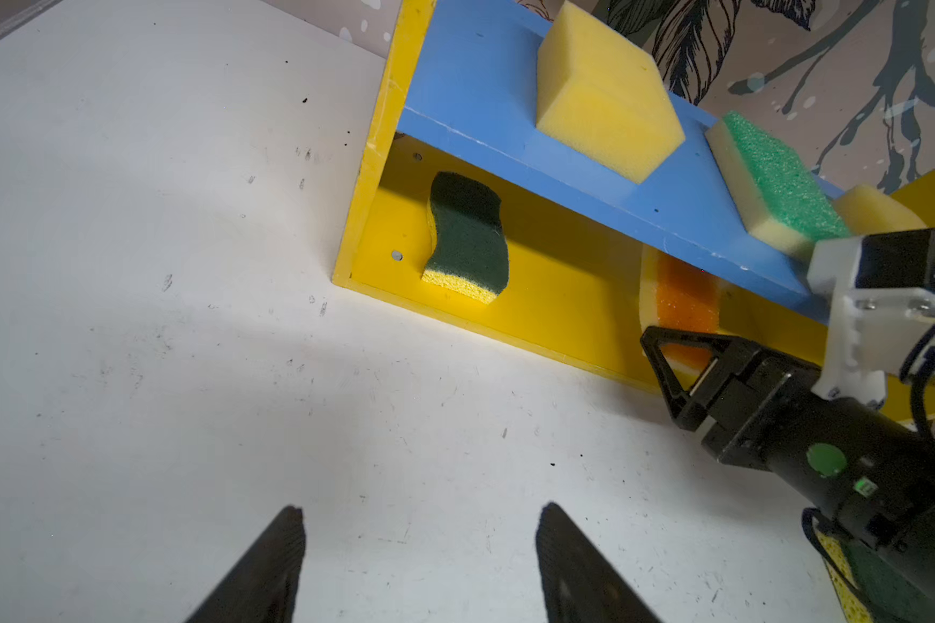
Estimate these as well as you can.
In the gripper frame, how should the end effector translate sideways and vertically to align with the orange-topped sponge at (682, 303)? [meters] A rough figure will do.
In the gripper frame, pointing the fingers straight at the orange-topped sponge at (682, 303) calls for a shift of 0.21 meters to the right and 0.04 meters down.

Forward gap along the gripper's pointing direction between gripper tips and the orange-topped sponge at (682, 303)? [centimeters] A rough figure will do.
That'd be 20 centimeters.

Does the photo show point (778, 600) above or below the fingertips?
Point (778, 600) appears below the fingertips in the photo.

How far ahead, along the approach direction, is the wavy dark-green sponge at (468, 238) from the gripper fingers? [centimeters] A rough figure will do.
The wavy dark-green sponge at (468, 238) is 23 centimeters ahead.

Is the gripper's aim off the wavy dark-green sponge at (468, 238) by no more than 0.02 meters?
no

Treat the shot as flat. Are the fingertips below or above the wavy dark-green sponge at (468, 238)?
The fingertips appear below the wavy dark-green sponge at (468, 238) in the shot.

